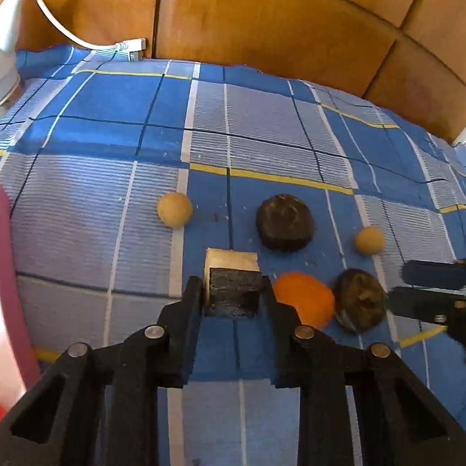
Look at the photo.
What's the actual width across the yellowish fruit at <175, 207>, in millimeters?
23 mm

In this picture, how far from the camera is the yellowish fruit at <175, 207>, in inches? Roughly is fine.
6 in

